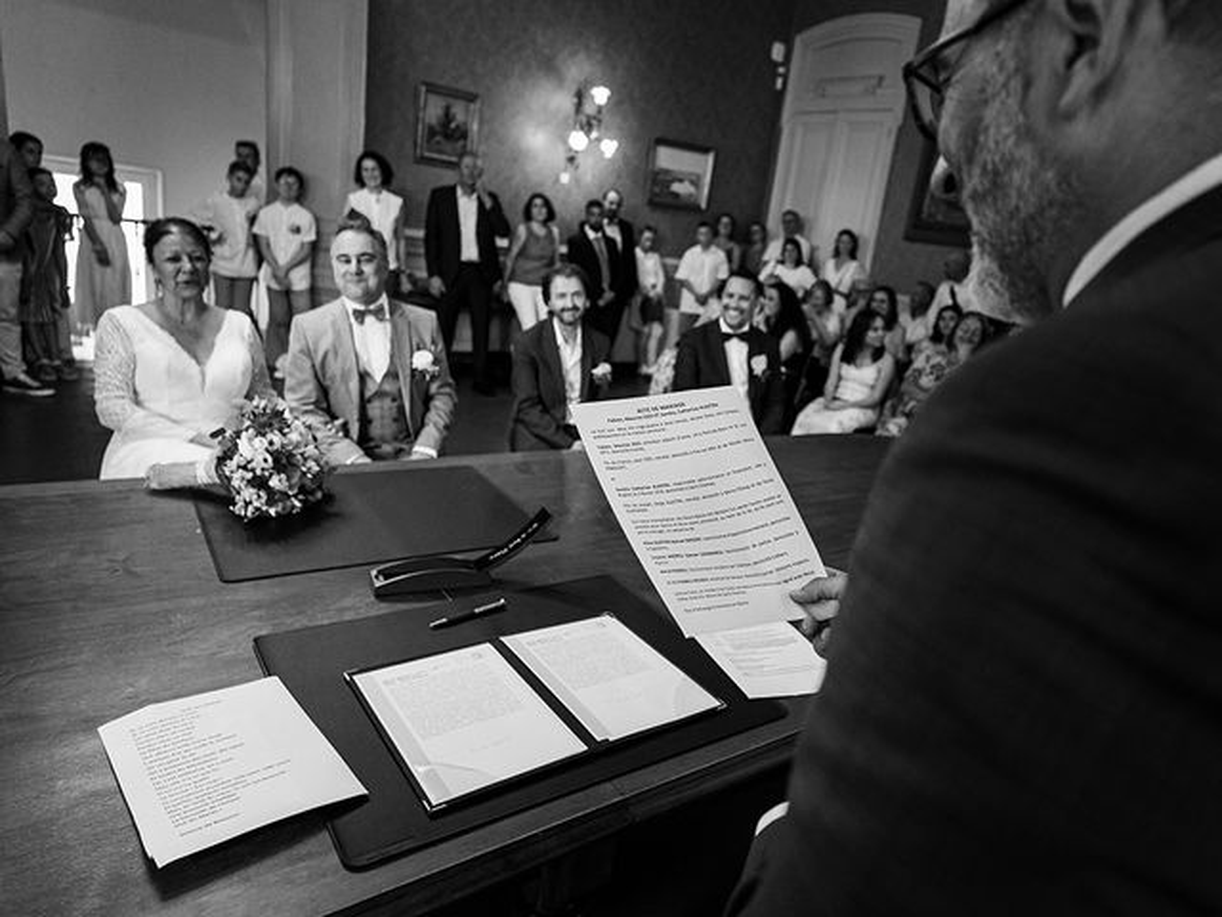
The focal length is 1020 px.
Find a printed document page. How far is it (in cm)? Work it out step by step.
Pixel: (222, 767)
Edge pixels: (119, 780), (337, 753)
Size in the image = sqrt((337 - 119)^2 + (780 - 753)^2) = 220 px
Actual size: about 24.0 cm
Depth = focal length * actual size / size in the image = 1020 * 24.0 / 220 = 111.3 cm
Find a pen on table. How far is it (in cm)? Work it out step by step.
Pixel: (470, 614)
Edge pixels: (428, 625), (506, 602)
Size in the image = sqrt((506 - 428)^2 + (625 - 602)^2) = 81 px
Actual size: about 12.1 cm
Depth = focal length * actual size / size in the image = 1020 * 12.1 / 81 = 152.4 cm
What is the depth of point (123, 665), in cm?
128.8
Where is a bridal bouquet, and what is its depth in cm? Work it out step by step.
Pixel: (270, 461)
Edge pixels: (256, 398), (281, 514)
Size in the image = sqrt((281 - 256)^2 + (514 - 398)^2) = 119 px
Actual size: about 20.9 cm
Depth = focal length * actual size / size in the image = 1020 * 20.9 / 119 = 179.1 cm
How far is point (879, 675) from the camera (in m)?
0.687
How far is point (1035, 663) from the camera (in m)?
0.646
